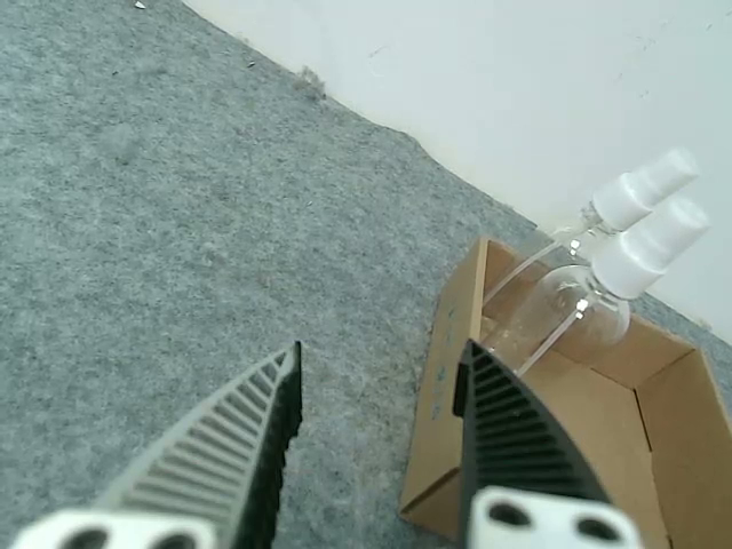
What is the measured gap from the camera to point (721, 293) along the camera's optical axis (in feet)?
1.721

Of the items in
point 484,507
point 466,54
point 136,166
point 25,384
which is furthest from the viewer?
point 466,54

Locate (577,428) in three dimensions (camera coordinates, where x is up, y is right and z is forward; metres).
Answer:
(-0.094, 0.137, 0.334)

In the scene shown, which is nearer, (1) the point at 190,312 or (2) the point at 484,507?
(2) the point at 484,507

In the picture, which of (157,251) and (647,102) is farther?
(647,102)

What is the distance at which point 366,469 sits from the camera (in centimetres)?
25.6

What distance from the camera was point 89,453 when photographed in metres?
0.212

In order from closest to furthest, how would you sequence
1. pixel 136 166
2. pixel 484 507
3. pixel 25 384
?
pixel 484 507, pixel 25 384, pixel 136 166

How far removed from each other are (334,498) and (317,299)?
0.120 metres

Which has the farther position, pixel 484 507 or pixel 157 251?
pixel 157 251

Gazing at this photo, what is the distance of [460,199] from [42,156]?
323mm

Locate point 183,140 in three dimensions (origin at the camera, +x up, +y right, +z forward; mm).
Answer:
(99, -125, 361)

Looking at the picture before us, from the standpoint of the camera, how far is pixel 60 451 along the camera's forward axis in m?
0.208

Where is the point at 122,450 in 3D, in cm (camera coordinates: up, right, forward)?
(-7.0, -10.1, 21.7)

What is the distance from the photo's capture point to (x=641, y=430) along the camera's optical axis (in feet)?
1.172

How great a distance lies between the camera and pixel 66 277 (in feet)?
0.847

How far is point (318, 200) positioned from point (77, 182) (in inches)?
6.10

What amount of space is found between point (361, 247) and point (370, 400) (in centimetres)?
12.3

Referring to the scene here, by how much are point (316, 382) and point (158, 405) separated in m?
0.080

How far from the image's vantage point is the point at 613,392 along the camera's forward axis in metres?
0.374

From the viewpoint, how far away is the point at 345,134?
461 millimetres

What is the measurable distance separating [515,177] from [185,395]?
40.2cm

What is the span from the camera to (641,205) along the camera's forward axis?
0.248 m
